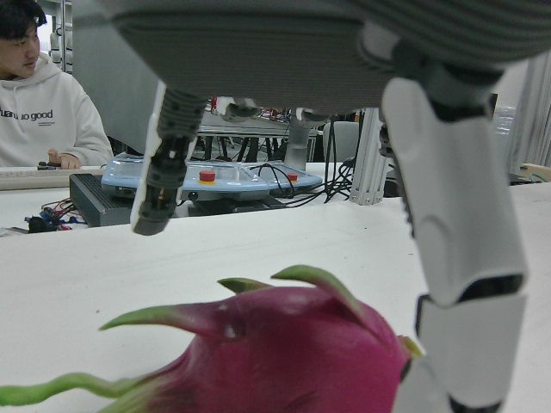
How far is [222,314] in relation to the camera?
188 millimetres

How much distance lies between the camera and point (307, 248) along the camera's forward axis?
1.723ft

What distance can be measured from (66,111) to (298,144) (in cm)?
76.6

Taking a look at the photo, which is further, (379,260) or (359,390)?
(379,260)

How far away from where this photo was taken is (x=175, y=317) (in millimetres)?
187

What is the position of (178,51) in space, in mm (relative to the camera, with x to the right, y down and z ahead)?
(-21, -33, 85)

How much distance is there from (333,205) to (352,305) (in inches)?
21.87

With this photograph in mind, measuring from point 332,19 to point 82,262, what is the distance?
406 millimetres

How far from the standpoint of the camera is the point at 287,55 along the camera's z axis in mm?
86

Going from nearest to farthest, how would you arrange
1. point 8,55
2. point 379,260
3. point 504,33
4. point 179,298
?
point 504,33
point 179,298
point 379,260
point 8,55

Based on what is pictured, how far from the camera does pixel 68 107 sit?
1.298 metres

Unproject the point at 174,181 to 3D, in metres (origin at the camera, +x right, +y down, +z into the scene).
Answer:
(-0.040, -0.009, 0.156)

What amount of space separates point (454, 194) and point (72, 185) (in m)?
0.829

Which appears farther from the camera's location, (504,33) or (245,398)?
(245,398)

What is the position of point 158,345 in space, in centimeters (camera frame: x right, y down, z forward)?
(-9.0, 10.7, 30.2)

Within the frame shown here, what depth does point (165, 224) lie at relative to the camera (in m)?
0.168

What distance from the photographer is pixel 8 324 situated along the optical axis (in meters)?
0.303

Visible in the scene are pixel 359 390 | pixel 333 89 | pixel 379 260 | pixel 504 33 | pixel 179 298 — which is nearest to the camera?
pixel 504 33

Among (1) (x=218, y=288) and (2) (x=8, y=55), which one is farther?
(2) (x=8, y=55)

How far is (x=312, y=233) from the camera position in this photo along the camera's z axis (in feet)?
1.892

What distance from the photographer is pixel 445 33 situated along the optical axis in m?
0.063

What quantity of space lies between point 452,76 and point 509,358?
0.053 metres

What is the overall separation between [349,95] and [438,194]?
0.041 meters
